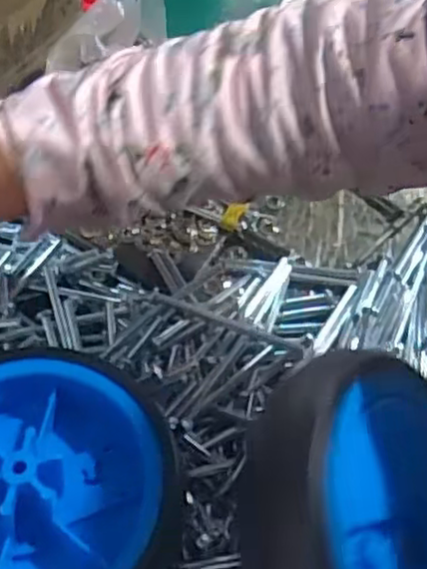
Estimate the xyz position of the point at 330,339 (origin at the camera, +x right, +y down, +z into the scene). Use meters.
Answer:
(0.072, 0.032, 0.432)

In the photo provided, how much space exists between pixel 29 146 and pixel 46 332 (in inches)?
5.19

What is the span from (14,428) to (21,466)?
5.4cm

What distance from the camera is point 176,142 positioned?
325 mm

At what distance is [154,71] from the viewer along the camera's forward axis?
32.2 cm

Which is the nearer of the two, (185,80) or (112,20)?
(185,80)

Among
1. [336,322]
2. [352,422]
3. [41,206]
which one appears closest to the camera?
[352,422]

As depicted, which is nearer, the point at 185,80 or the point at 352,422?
the point at 352,422

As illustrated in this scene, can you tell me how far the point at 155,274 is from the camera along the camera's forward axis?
0.451 m

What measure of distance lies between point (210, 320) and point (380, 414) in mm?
190

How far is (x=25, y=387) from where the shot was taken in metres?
0.335

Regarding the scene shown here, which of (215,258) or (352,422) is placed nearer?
(352,422)

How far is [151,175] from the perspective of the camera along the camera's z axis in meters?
0.337

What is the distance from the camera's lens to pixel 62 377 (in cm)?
33.3

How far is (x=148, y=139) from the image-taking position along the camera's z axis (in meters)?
0.324

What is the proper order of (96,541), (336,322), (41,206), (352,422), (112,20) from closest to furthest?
(352,422)
(96,541)
(41,206)
(336,322)
(112,20)

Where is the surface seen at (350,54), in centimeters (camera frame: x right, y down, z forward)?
(6.2, -10.4, 29.3)

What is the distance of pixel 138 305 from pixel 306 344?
0.106 metres

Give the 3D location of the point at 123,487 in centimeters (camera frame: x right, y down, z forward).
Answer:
(-4.0, 8.8, 32.2)

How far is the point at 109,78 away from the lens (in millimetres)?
326

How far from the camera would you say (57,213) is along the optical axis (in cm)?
33.9

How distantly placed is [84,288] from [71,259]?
0.022 metres

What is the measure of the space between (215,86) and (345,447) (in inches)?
6.78
